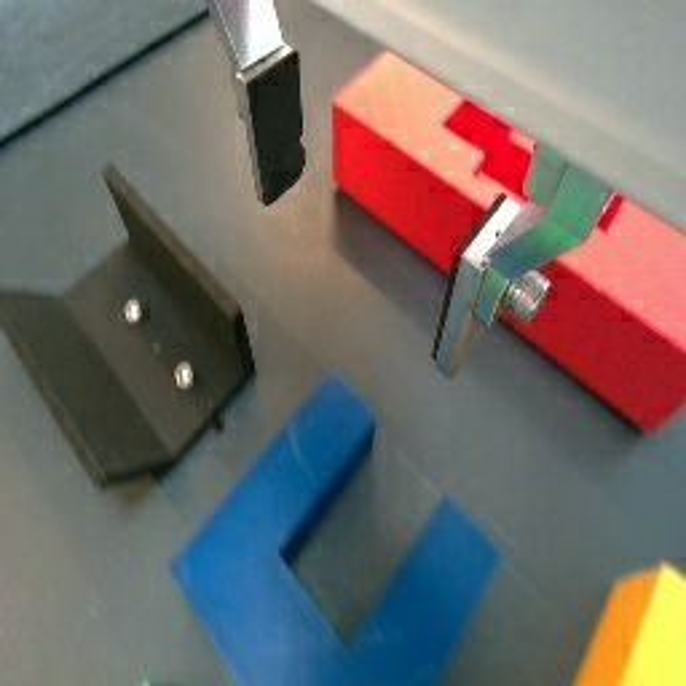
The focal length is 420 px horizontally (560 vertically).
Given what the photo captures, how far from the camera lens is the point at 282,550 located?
181 millimetres

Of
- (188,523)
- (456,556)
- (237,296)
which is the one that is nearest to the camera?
(456,556)

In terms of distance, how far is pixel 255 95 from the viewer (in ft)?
0.508

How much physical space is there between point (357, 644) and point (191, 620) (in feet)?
0.268

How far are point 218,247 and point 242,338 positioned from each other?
8.9 cm

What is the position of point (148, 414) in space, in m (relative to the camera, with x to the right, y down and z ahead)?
(-0.102, 0.029, 0.227)

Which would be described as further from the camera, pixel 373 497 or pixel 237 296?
pixel 237 296

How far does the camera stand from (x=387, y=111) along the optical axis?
261 mm

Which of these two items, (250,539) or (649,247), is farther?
(649,247)

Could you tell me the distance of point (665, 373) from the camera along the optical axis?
0.653ft

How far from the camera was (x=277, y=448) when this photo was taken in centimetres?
19.4

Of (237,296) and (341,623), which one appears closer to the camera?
(341,623)

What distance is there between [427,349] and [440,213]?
6.2cm

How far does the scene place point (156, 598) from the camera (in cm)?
19.5

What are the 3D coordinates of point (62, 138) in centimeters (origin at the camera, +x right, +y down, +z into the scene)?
(-22.1, -12.5, 33.6)

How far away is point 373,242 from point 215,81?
19.6 cm

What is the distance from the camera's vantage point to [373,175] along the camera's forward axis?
0.899 feet

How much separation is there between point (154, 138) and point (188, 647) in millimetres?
283

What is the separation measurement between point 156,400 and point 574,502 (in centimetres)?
22.6

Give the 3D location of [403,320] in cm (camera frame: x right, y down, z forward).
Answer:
(4.2, -1.0, 26.1)

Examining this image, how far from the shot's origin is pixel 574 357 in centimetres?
23.3

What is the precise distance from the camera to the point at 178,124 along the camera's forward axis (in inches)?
13.45

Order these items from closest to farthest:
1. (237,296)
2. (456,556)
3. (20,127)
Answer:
(456,556)
(237,296)
(20,127)
